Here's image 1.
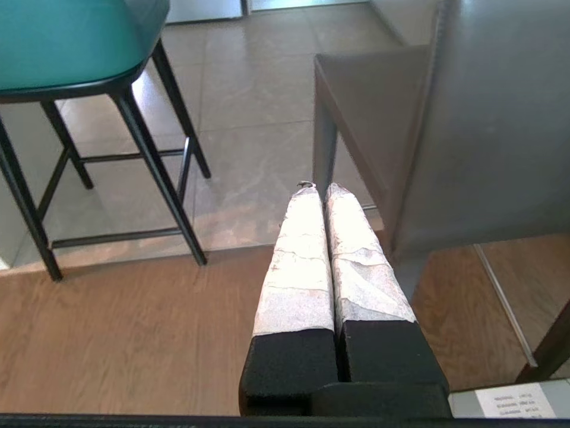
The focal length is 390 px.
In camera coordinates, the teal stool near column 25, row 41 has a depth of 0.59 meters.
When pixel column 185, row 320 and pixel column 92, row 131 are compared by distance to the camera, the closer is pixel column 185, row 320.
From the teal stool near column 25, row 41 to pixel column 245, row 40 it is 1.67 meters.
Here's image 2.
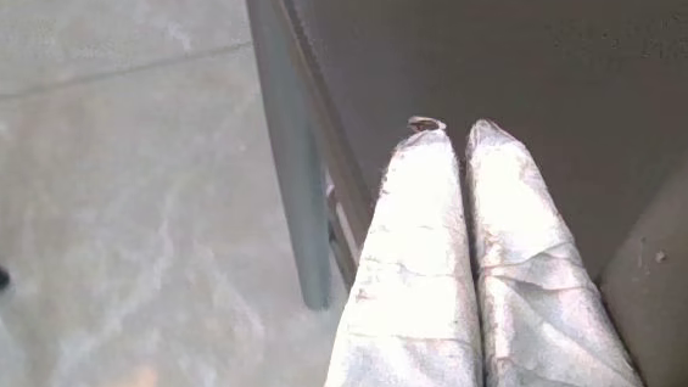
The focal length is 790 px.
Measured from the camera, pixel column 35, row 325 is 0.87 meters away.
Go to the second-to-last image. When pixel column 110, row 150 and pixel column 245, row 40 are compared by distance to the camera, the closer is pixel column 110, row 150.
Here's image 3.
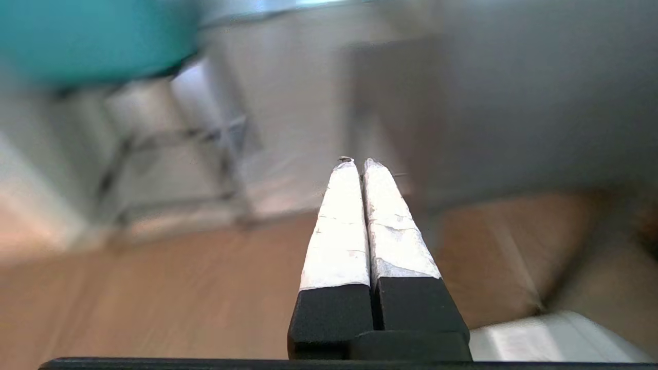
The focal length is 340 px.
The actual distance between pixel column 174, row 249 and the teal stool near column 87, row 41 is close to 0.64 meters.
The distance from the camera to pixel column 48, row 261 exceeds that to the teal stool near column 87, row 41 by 0.45 meters.
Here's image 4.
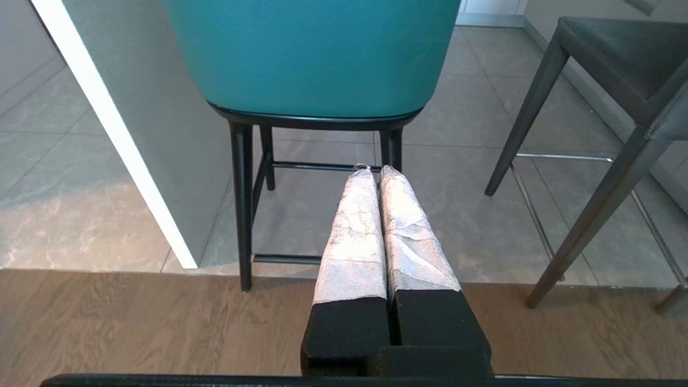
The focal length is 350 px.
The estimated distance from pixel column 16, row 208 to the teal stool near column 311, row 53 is 1.24 meters.
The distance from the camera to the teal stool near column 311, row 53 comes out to 0.43 meters.
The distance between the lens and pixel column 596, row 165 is 1.32 meters.
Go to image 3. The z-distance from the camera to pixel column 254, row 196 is 1.17 meters.
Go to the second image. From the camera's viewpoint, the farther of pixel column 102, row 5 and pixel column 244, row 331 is pixel column 102, row 5.
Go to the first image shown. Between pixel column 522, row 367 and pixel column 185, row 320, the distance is 0.79 meters.
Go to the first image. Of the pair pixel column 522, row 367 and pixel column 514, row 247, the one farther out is pixel column 514, row 247.
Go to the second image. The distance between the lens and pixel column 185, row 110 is 1.03 meters.
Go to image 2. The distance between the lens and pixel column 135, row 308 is 0.87 meters.
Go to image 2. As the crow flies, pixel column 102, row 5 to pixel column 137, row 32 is 0.09 meters.
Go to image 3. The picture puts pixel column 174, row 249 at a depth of 1.04 meters.
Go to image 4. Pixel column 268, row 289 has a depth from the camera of 0.94 meters.
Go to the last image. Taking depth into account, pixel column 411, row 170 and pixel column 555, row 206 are 0.50 meters apart.
